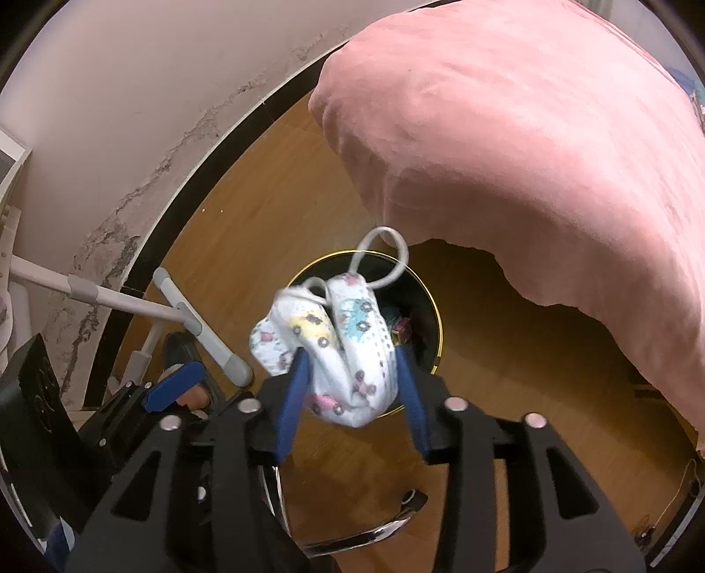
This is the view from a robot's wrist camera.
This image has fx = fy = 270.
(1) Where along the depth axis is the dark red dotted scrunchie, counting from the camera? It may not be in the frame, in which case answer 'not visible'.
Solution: not visible
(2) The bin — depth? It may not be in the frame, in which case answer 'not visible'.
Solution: roughly 34.1 cm
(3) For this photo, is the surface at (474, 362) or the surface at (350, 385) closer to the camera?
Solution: the surface at (350, 385)
